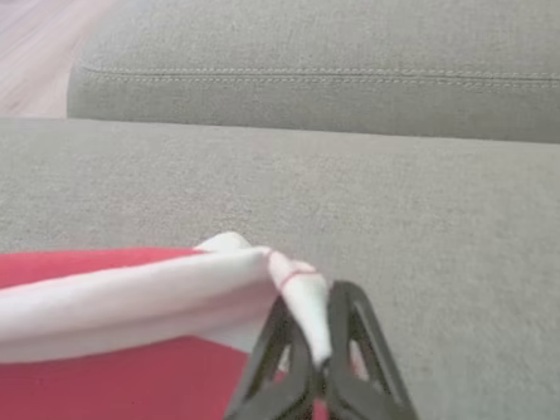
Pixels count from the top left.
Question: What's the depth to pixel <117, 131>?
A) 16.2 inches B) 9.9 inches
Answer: A

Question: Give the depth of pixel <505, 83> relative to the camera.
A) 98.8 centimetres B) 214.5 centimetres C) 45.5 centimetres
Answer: C

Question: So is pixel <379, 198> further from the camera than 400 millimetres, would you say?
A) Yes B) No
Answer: B

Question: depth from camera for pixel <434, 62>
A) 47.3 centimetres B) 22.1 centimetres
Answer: A

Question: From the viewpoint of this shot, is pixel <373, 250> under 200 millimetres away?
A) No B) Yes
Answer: A

